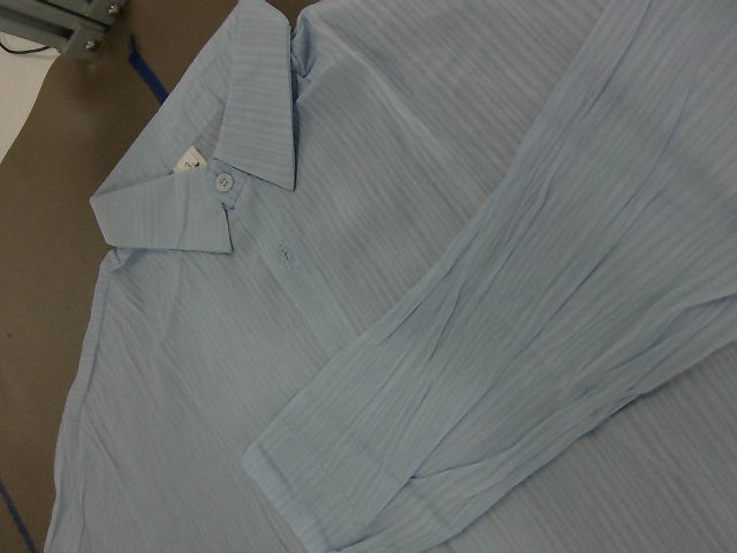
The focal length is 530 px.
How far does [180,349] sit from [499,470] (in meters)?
0.238

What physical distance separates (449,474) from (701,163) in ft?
0.670

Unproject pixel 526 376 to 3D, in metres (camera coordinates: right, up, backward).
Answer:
(0.083, -0.053, -0.281)

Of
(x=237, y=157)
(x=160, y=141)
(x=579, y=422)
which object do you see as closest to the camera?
(x=579, y=422)

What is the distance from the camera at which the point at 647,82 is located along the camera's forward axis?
0.247 metres

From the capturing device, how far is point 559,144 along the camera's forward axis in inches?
10.51

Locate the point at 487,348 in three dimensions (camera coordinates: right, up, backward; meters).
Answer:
(0.064, -0.040, -0.290)

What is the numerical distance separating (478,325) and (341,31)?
0.620 feet

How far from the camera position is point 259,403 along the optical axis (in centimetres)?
36.3

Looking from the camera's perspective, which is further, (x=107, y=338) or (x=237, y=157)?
(x=107, y=338)

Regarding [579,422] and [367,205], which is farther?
[367,205]

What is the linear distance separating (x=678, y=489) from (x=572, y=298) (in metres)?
0.102

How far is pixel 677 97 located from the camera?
0.242 metres

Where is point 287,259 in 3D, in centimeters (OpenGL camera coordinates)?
(-5.3, 1.0, -34.3)

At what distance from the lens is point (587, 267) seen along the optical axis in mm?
265

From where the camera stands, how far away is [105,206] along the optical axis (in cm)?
40.8

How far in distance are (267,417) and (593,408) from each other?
20.7 centimetres

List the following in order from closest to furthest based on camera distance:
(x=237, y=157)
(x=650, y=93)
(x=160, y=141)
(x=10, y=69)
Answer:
(x=650, y=93), (x=237, y=157), (x=160, y=141), (x=10, y=69)

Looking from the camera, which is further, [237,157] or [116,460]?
[116,460]

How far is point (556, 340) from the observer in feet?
0.896

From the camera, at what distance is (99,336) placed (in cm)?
42.9

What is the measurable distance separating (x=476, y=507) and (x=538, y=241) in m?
0.152

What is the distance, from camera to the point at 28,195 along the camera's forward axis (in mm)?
453
